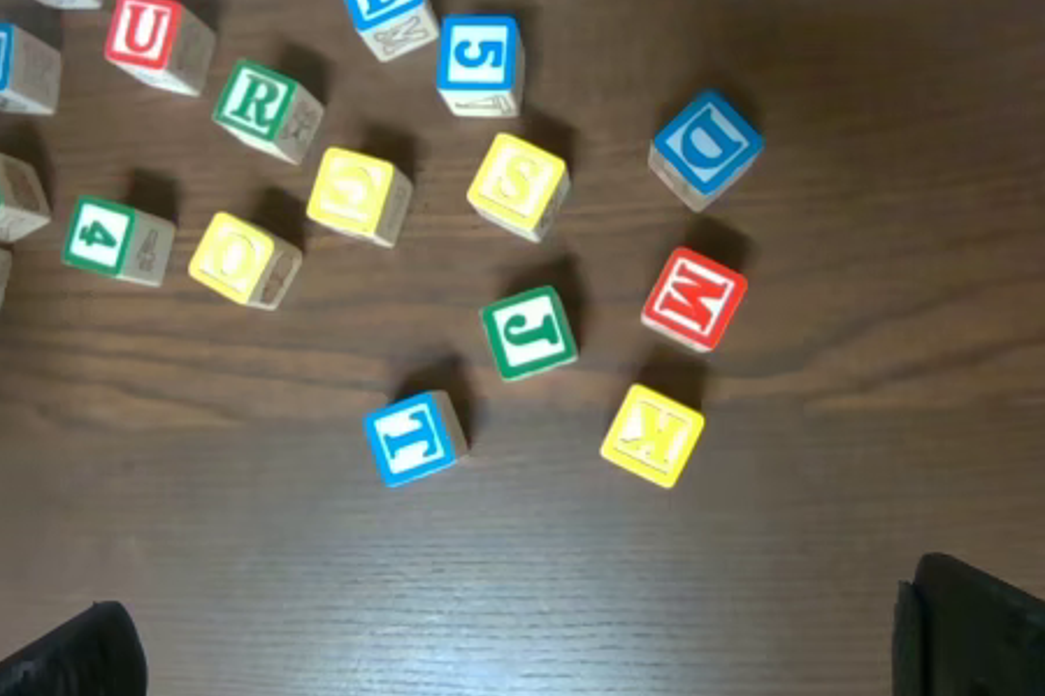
| real distance the yellow block located at <658, 428> to the green-R wooden cube located at <270, 114> | 20 cm |
| required jaw opening for the yellow block located at <658, 428> | 3 cm |
| the green-R wooden cube located at <270, 114> width | 4 cm |
| required jaw opening for the blue-lettered cube located at <416, 437> | 4 cm |
